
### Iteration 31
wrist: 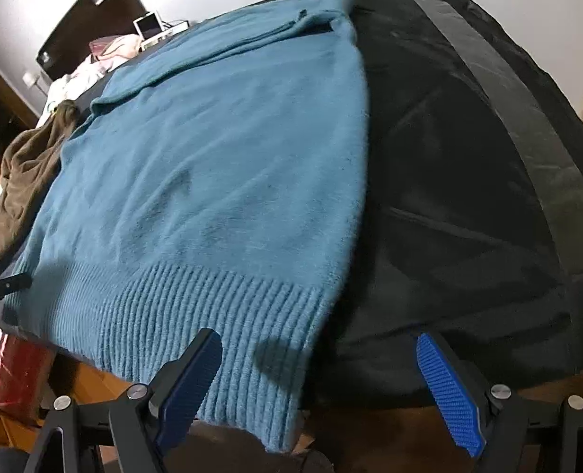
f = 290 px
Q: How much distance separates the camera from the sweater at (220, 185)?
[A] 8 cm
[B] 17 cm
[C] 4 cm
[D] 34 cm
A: B

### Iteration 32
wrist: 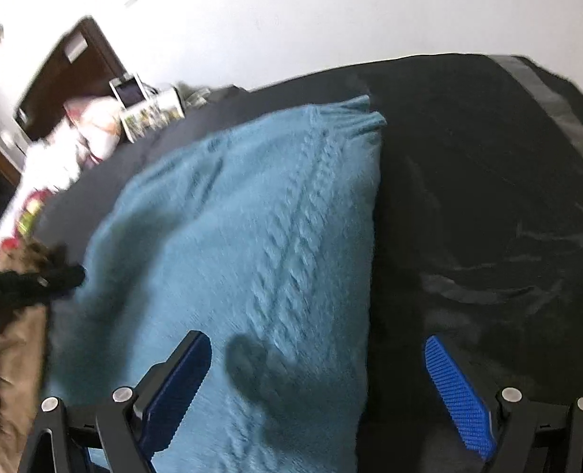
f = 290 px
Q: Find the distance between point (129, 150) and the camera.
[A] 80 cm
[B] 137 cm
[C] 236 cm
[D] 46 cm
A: D
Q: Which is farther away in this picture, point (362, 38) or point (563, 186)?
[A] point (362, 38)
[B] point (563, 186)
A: A
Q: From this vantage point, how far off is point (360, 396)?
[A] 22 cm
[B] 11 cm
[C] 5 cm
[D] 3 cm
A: B
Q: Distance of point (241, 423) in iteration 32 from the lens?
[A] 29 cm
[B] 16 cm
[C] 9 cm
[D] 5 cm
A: C
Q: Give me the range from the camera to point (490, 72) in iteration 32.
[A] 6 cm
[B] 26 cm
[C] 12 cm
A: B
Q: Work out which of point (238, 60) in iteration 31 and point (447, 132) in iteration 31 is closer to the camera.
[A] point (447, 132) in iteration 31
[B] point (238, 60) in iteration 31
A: A
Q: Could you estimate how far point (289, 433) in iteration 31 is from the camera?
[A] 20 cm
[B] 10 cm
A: B
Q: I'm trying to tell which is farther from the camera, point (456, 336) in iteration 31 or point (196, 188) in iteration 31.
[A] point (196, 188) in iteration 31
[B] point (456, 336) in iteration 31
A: A
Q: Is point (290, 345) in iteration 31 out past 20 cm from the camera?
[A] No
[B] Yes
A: A
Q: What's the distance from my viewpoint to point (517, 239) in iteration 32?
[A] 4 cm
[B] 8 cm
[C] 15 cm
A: C
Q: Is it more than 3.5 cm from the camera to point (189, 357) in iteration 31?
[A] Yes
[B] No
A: A
